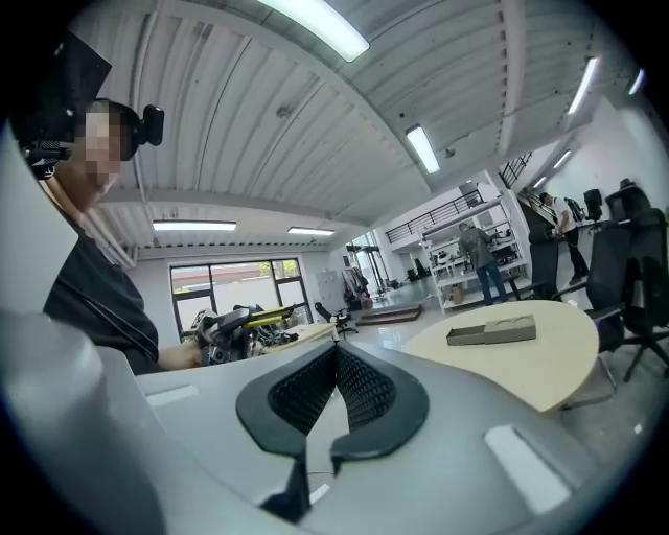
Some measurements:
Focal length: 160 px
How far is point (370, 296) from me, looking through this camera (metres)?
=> ~5.56 m
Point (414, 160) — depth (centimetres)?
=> ~208 cm
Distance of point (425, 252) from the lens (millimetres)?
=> ~3158 mm
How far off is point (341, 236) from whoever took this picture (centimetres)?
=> ~526 cm
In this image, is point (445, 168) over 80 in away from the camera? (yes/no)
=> yes
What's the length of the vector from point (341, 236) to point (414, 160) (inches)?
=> ~135 in
